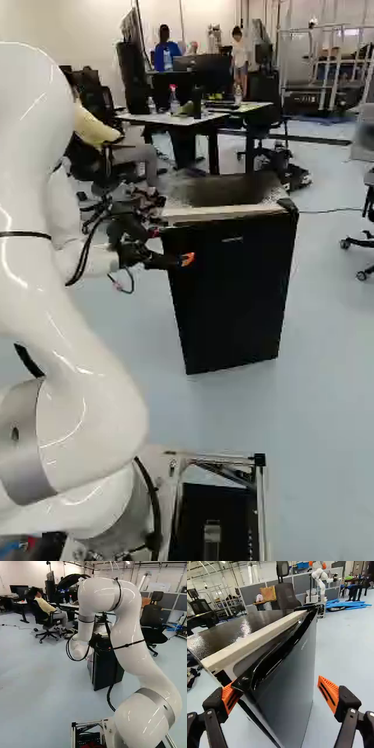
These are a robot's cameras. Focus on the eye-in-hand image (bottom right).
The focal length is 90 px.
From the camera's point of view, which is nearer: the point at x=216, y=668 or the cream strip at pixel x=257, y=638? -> point at x=216, y=668
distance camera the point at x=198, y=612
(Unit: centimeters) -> 209.9
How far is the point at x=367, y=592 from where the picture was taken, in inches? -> 211.2
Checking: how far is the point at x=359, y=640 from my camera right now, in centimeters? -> 153.1
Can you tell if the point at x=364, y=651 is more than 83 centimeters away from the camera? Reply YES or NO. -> YES
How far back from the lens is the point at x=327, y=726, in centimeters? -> 66.6
